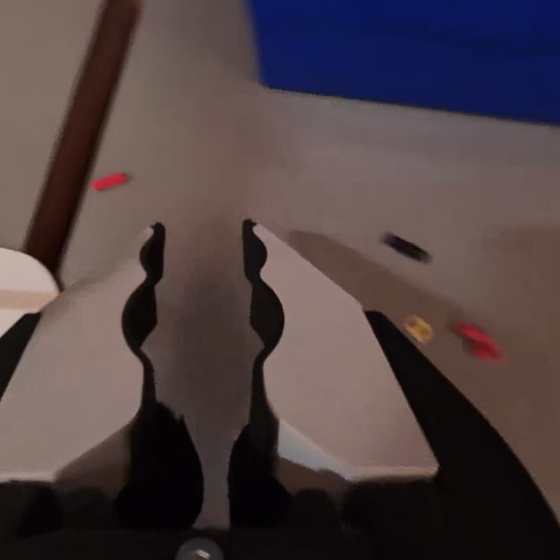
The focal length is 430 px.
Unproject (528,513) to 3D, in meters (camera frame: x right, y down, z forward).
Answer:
(0.032, 0.032, 0.067)

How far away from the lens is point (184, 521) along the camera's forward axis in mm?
169

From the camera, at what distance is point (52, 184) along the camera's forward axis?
19.0cm

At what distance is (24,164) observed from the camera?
0.19 metres

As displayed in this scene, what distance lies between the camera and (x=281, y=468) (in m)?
0.07

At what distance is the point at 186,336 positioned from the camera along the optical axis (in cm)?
18.2

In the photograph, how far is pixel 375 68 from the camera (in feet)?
0.59

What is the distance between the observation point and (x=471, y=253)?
196 millimetres

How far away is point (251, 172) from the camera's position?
7.74 inches

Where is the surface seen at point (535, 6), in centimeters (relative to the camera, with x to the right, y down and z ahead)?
(7.1, -7.9, 13.6)

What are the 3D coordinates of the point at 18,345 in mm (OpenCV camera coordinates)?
(-52, 13, 78)

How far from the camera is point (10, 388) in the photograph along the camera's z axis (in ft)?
0.23
